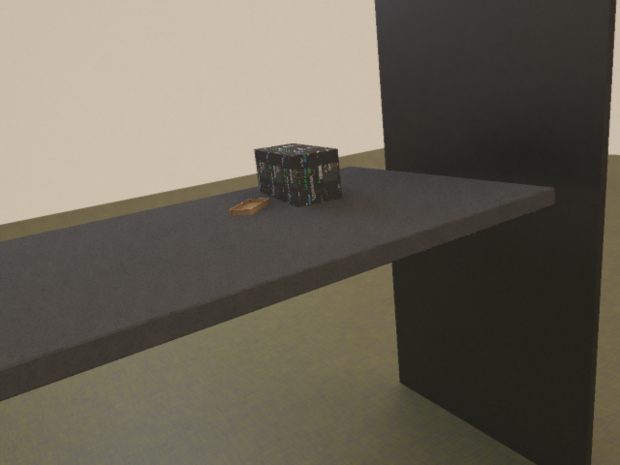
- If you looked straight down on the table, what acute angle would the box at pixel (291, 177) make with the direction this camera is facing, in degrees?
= 23
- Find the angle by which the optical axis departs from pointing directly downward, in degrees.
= 74
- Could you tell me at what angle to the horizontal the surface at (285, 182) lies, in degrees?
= 90
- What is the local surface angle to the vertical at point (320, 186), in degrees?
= 0
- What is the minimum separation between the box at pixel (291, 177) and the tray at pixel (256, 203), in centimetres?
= 2.5
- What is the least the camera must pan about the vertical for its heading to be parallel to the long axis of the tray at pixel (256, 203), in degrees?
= 21
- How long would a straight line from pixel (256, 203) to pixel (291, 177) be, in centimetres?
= 9.8
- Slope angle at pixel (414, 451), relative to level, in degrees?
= 0
